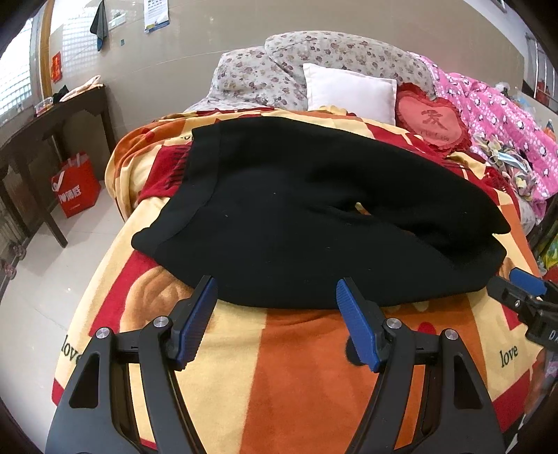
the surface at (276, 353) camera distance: 6 inches.
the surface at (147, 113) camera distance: 44 inches.
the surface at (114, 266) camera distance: 8 inches.
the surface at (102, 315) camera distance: 6 inches.
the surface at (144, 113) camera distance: 44 inches.
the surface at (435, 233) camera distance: 9 inches.
